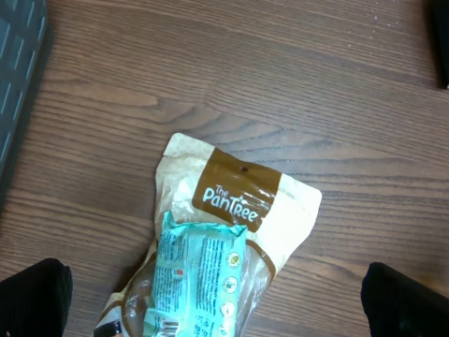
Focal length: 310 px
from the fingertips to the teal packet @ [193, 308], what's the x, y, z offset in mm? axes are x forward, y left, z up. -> (150, 14, -79)
